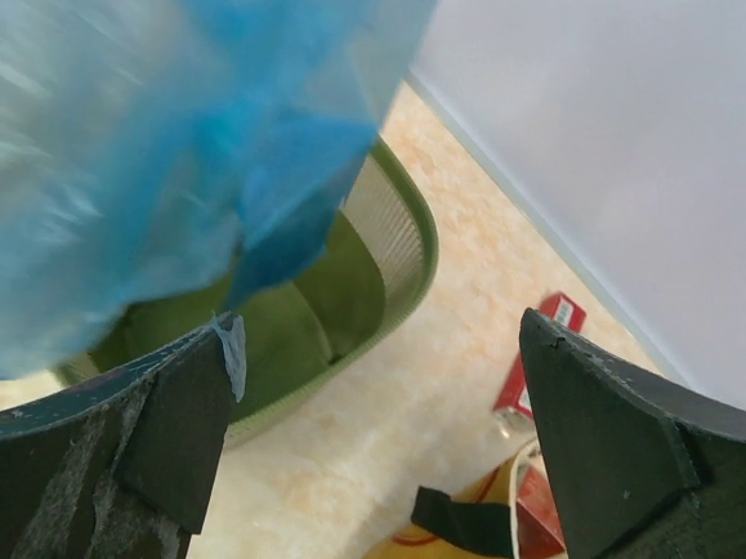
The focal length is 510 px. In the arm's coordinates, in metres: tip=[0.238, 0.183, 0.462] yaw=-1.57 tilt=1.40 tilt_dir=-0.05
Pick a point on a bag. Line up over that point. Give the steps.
Bag: at (486, 521)
Where the gripper would land: (264, 480)
Error right in the image ≈ 0.130 m
Error up in the image ≈ -0.044 m
Image right, in the arm's axes = (cos(yaw), sin(yaw)) = (cos(-1.57), sin(-1.57)) = (0.001, -1.000)
Image up, in the arm's axes = (-sin(yaw), cos(yaw)) = (1.000, 0.001)
Move = error right × image right + error up × image up = 0.130 × (0.001, -1.000) + (-0.044) × (1.000, 0.001) = (-0.044, -0.130) m
Goal = tip + move = (0.238, 0.183) + (-0.044, -0.130) = (0.194, 0.053) m
Length of the move = √((-0.044)² + (-0.130)²) = 0.137 m
Lined up before moving (within 0.02 m)? 0.137 ≥ 0.02, so no
